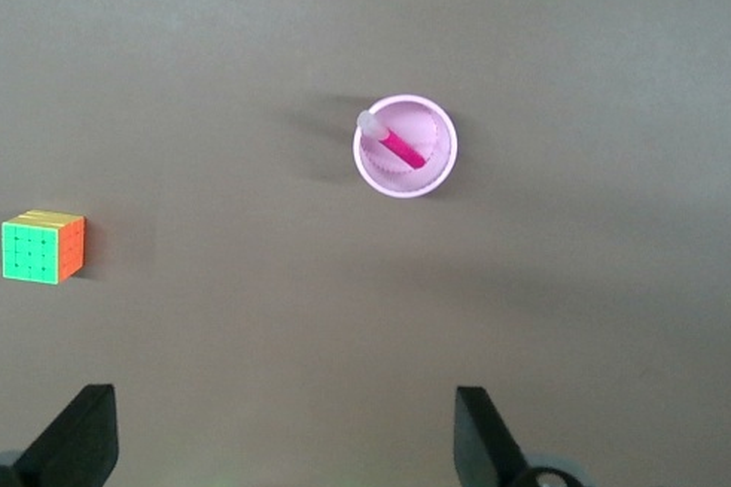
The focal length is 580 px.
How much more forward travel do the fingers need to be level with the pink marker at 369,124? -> Approximately 13.3 in
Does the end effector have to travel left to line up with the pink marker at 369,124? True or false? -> False
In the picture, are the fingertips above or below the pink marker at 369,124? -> Below
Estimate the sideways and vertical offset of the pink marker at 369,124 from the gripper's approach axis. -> Right: 2.0 in; up: 4.0 in
